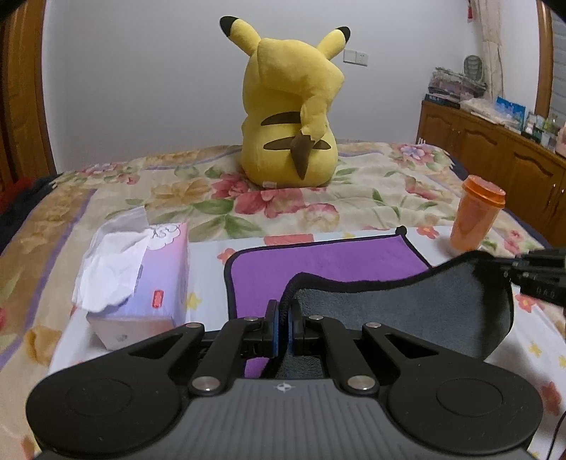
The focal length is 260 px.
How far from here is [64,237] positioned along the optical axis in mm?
370

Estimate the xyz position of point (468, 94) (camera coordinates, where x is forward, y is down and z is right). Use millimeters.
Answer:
(1204, -986, 1198)

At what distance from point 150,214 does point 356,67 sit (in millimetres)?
1551

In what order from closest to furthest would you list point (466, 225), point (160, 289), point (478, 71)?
point (160, 289) → point (466, 225) → point (478, 71)

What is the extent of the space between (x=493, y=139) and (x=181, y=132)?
181.0cm

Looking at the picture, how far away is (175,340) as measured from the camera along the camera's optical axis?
0.274 ft

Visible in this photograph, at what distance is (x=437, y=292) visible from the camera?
22.3 cm

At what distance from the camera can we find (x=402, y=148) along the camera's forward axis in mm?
931

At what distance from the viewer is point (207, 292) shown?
0.999 ft

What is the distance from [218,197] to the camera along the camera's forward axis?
0.562 metres

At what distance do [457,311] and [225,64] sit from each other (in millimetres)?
1537

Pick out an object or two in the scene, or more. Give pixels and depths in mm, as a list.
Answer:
- yellow plush toy (290, 117): 527 mm
- tissue box (142, 280): 225 mm
- wooden cabinet (495, 156): 1064 mm

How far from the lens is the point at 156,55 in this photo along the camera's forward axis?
1.043m

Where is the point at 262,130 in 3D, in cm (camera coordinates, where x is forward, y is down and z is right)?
(54.8, -25.4, -5.3)

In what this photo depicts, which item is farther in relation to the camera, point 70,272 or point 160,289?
point 70,272

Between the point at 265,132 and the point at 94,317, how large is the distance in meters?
0.493

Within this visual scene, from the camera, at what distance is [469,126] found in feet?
3.945

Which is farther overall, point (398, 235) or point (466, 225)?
point (398, 235)
